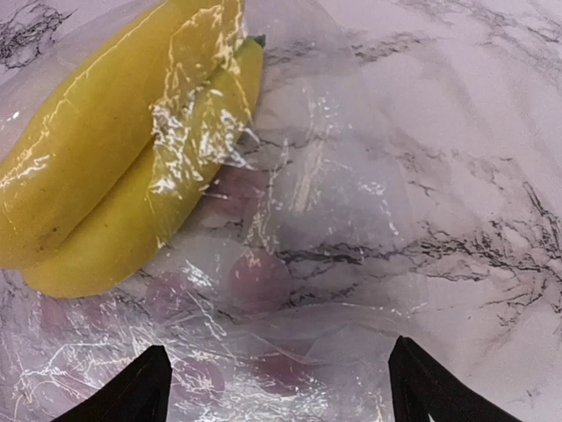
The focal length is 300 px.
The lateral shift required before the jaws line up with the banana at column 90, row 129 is 2.1 inches to the left.
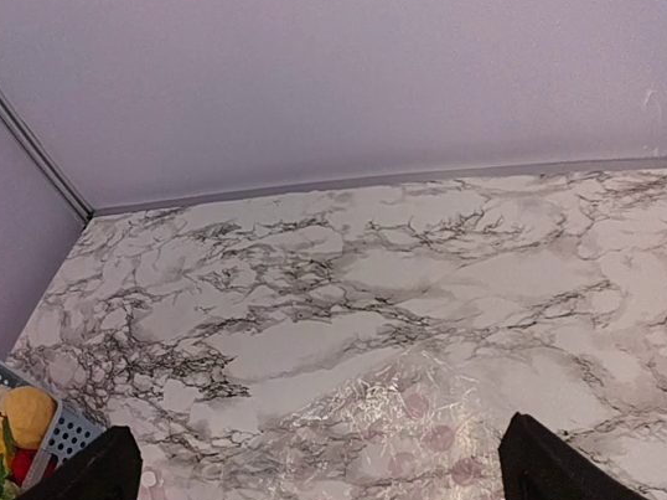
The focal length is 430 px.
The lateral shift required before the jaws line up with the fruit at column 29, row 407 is 12.5 inches to the left.
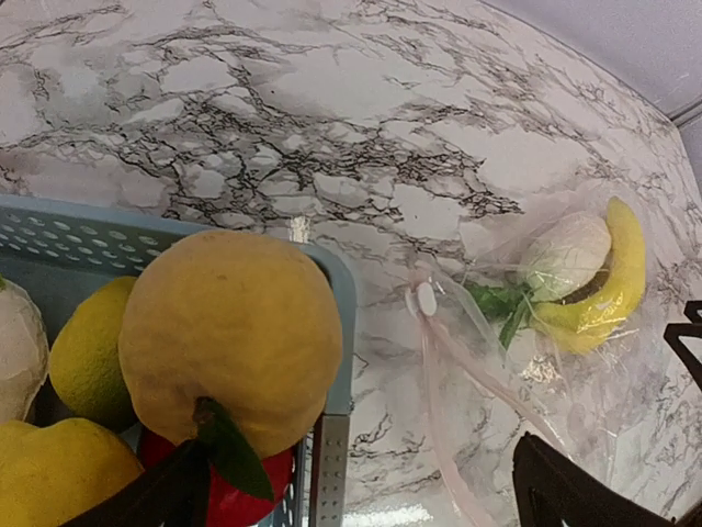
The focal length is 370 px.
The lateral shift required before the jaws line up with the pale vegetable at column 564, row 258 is 5.9 inches to the right.
